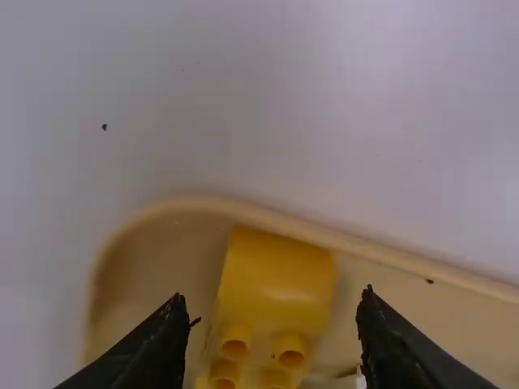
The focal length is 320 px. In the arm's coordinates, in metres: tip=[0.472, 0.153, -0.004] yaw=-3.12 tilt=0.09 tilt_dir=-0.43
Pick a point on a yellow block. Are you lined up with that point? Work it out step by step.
Yellow block: at (277, 279)
Going straight down, the gripper lands at: (268, 312)
Offset right in the picture ≈ 0.002 m
Offset up in the picture ≈ 0.017 m
Picture right, in the arm's axes = (cos(yaw), sin(yaw)) = (cos(-3.12), sin(-3.12)) = (-1.000, -0.022)
Picture up, in the arm's axes = (-sin(yaw), cos(yaw)) = (0.022, -1.000)
Move = offset right * picture right + offset up * picture up = 0.002 * (-1.000, -0.022) + 0.017 * (0.022, -1.000) = (-0.002, -0.017) m
Goal = tip + move = (0.472, 0.153) + (-0.002, -0.017) = (0.470, 0.136) m
Length of the move = sqrt((-0.002)^2 + (-0.017)^2) = 0.017 m
Lined up (within 0.02 m)? 0.017 < 0.02, so yes
